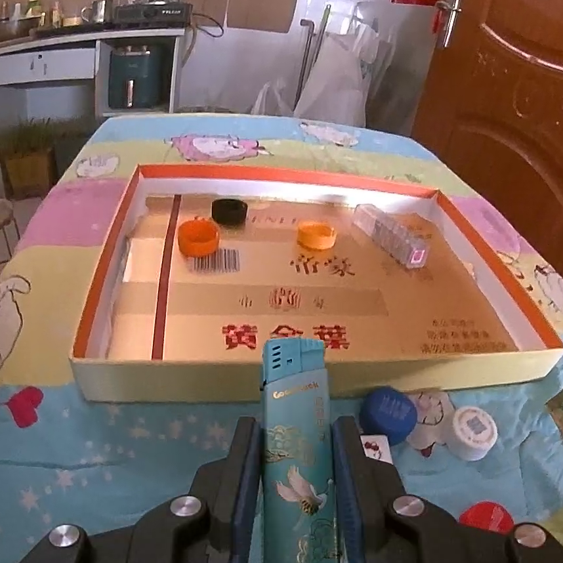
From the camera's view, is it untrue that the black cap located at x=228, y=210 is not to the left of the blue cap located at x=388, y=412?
Yes.
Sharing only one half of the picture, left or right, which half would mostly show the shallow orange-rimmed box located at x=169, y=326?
Left.
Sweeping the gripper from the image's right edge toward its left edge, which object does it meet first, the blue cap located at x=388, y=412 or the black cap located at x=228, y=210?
The blue cap.
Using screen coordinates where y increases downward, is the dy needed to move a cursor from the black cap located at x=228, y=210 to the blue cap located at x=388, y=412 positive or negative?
Positive.
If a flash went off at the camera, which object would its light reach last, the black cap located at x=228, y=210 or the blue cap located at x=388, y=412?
The black cap.
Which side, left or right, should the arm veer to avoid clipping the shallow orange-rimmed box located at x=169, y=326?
Right.
